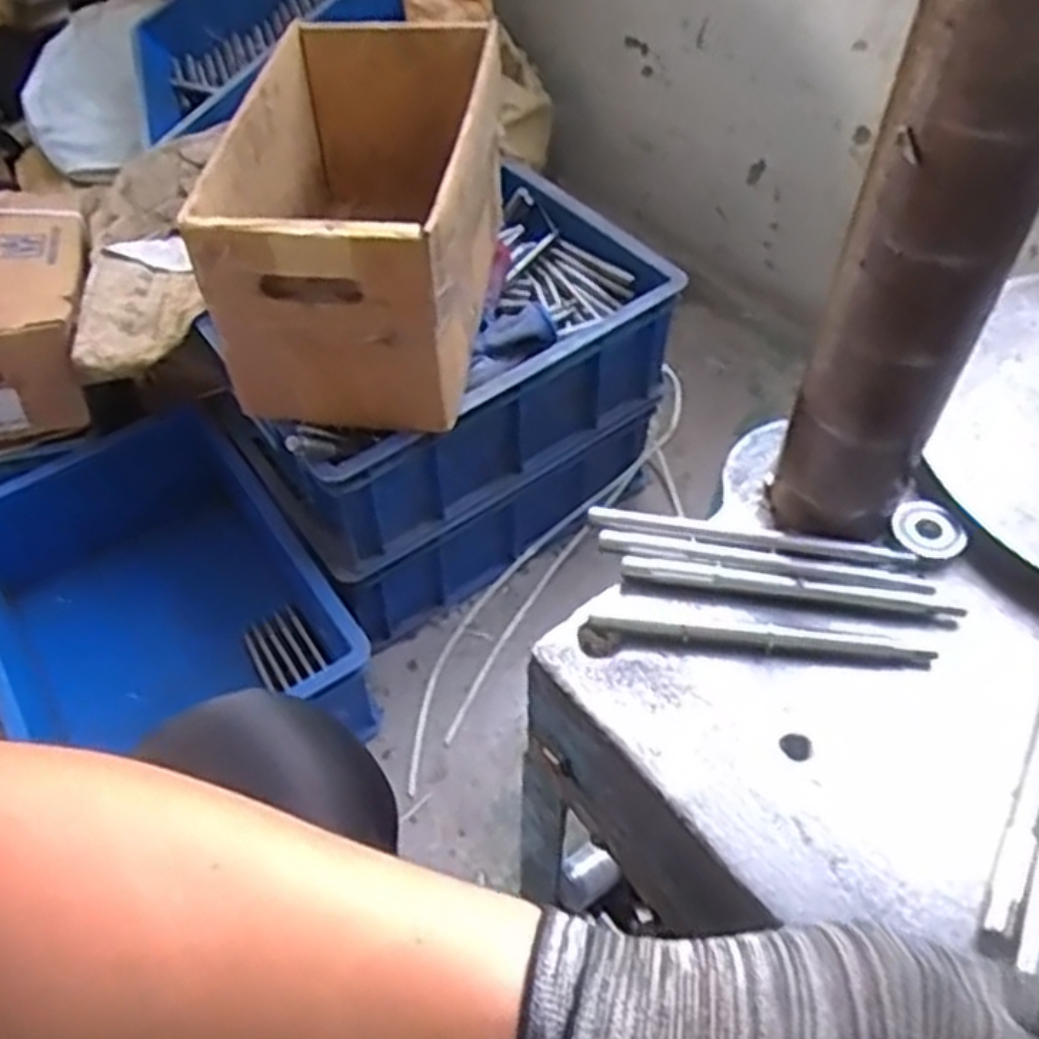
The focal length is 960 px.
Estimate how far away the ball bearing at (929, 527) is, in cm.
49.6
